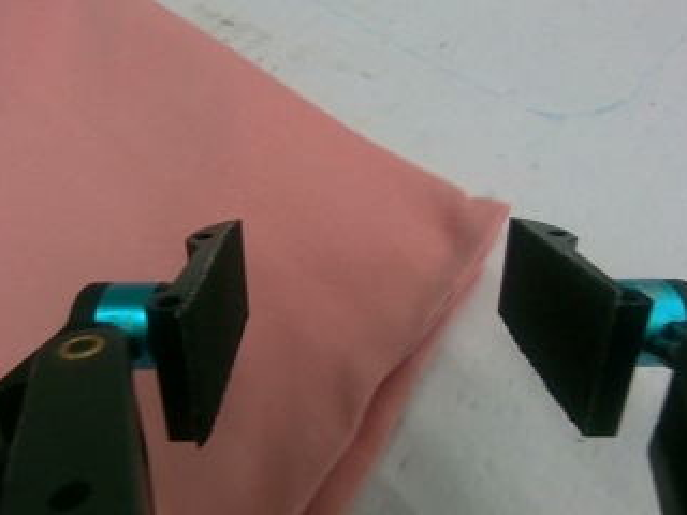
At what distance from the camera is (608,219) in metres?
0.157

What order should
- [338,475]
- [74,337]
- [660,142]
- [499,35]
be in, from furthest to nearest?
1. [499,35]
2. [660,142]
3. [338,475]
4. [74,337]

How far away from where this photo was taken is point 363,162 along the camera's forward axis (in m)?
0.169

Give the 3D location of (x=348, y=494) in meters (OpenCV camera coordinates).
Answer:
(0.001, 0.058, 0.113)

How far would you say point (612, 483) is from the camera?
11.4 cm

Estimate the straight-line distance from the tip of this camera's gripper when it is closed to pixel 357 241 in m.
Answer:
0.039

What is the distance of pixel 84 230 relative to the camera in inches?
6.00

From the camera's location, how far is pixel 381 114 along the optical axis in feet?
0.602

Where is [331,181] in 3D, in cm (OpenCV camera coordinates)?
(-0.4, -2.7, 16.4)

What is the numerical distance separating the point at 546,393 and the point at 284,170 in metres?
0.109

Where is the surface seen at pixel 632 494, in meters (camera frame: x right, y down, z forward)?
(0.068, 0.056, 0.112)

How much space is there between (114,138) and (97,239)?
1.90 inches

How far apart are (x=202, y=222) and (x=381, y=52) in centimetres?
11.2

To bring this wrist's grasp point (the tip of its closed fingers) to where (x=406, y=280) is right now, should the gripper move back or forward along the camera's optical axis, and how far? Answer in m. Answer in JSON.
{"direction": "forward", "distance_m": 0.030}

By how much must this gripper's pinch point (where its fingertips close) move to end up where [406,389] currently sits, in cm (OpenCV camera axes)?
(1.2, 2.9, 1.4)

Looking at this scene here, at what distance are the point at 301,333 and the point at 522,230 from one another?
2.63 inches

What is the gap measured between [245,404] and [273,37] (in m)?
0.165

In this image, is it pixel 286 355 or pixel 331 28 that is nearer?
pixel 286 355

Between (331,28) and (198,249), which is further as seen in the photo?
(331,28)

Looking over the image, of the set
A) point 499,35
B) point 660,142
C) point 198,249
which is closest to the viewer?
point 198,249

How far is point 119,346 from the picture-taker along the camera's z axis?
64mm

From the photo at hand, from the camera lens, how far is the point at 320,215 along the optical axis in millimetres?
155

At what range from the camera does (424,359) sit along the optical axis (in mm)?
131

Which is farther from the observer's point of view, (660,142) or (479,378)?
(660,142)

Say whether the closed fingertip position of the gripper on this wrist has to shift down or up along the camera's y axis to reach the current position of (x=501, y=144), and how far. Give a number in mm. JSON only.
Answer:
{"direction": "up", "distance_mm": 48}

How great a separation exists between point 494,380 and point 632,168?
9.9 centimetres

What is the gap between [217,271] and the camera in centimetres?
8.3
